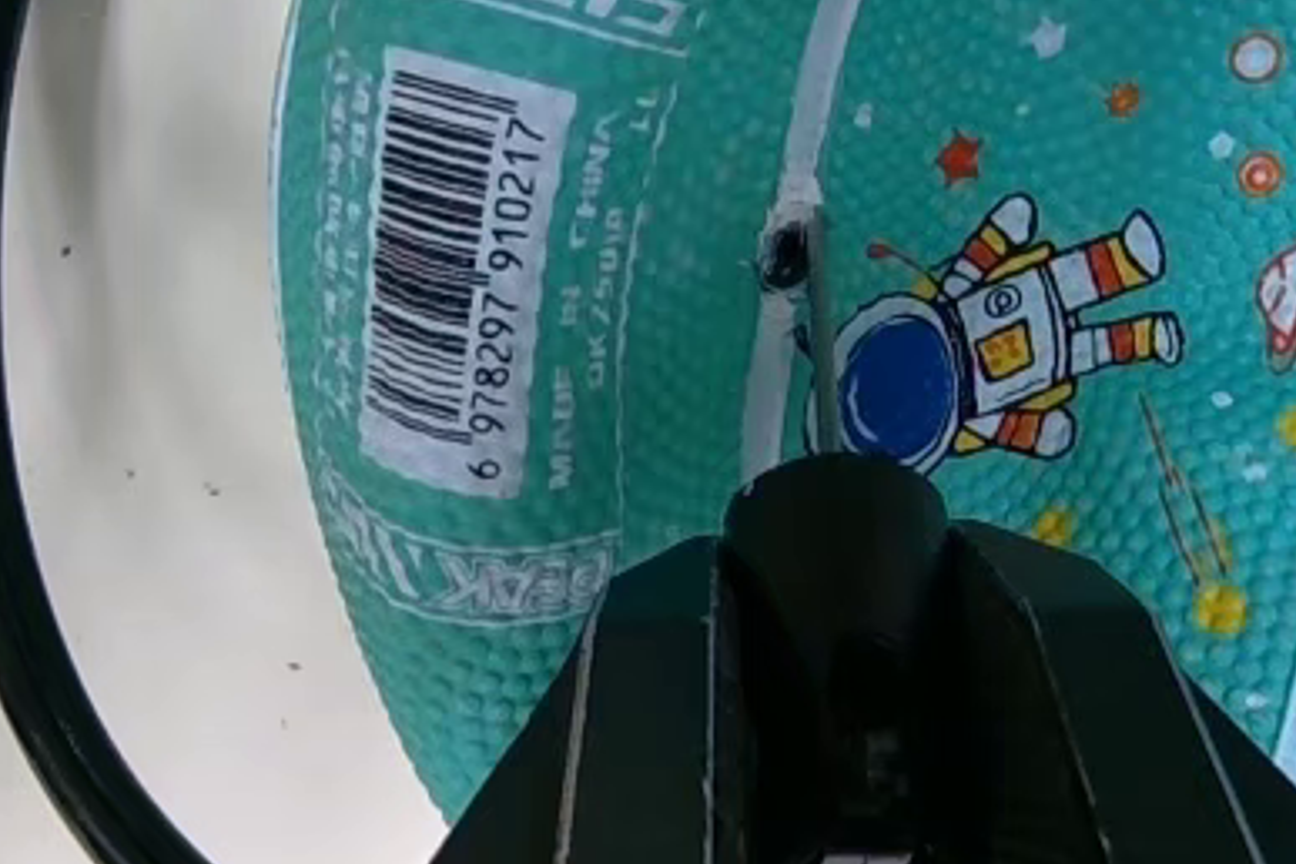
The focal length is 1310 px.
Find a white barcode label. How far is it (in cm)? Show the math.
Position in the image: (467, 138)
Edges: (424, 481), (482, 69)
Size in pixels = sqrt((482 - 424)^2 + (481 - 69)^2) = 416 px
Physical size: about 3.3 cm
Distance from the camera = focal length * physical size / size in pixels = 1310 * 3.3 / 416 = 10.4 cm
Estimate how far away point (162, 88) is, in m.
0.16
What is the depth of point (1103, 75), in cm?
11.3
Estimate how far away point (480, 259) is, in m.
0.10
